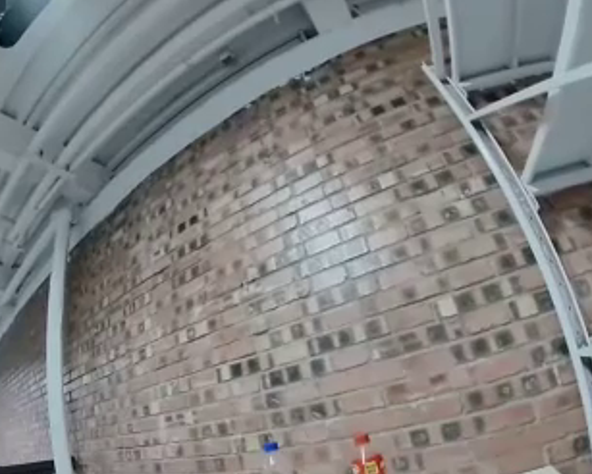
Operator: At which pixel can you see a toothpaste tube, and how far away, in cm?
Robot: I don't see the toothpaste tube anywhere in the frame.
